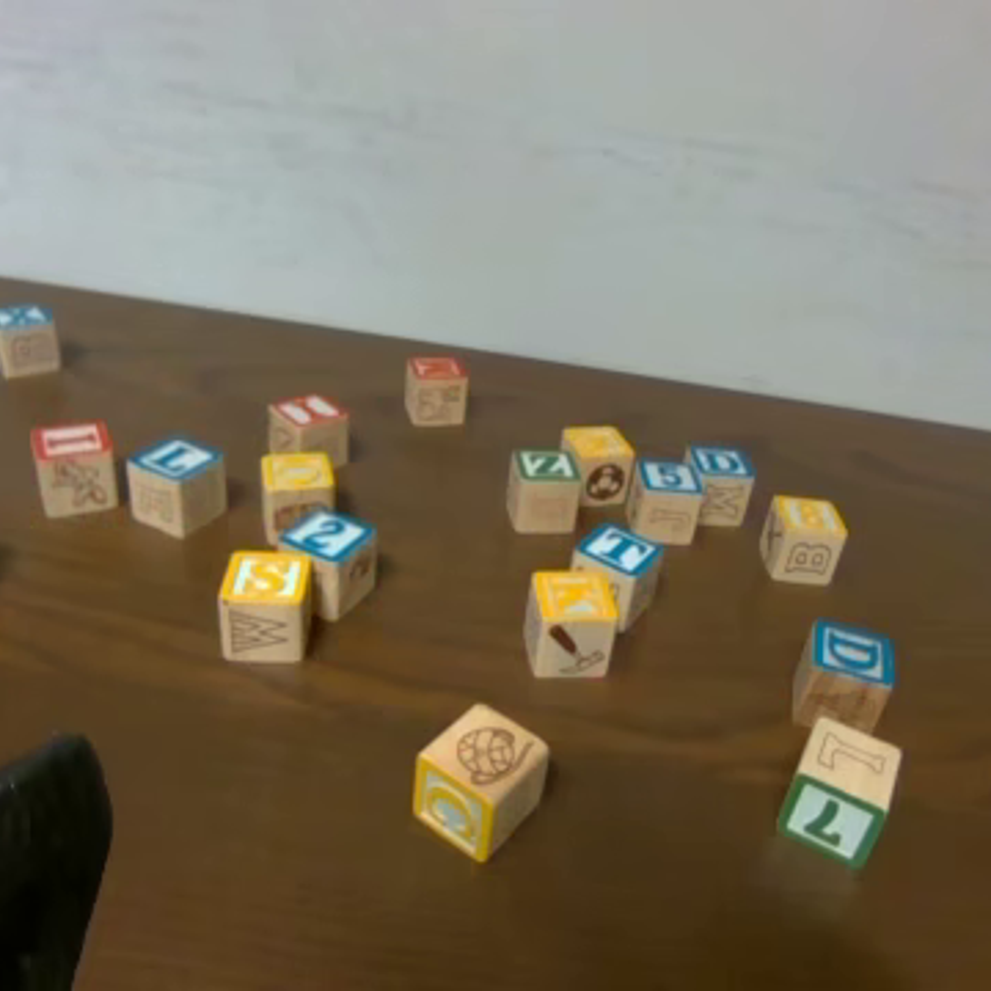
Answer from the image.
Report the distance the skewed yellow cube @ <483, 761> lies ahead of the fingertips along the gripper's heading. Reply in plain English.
The forward offset of the skewed yellow cube @ <483, 761> from the gripper's fingertips along the gripper's pointing direction is 0.141 meters.
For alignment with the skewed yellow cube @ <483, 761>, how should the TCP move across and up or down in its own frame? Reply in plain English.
The in-plane displacement from the gripper axis to the skewed yellow cube @ <483, 761> amounts to 0.021 meters left and 0.116 meters down.
